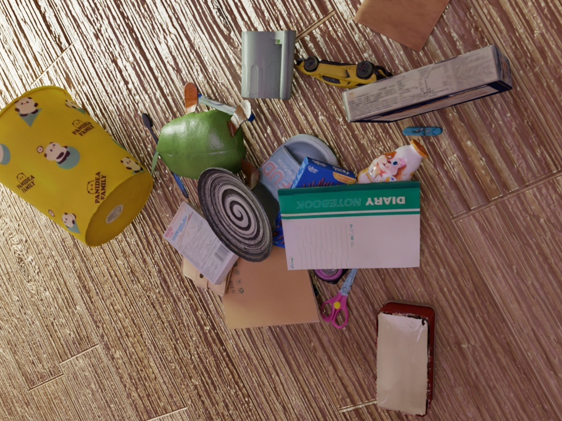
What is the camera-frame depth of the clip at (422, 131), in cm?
79.9
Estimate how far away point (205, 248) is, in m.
0.99
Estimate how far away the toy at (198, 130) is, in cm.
94.6
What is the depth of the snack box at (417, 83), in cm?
70.7
